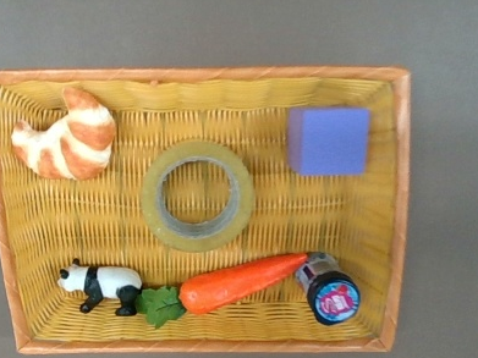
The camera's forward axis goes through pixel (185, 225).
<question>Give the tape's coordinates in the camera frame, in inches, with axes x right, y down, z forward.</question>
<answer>(0.9, 0.4, 18.7)</answer>
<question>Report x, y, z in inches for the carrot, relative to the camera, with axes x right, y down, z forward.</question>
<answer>(0.9, 2.8, 20.0)</answer>
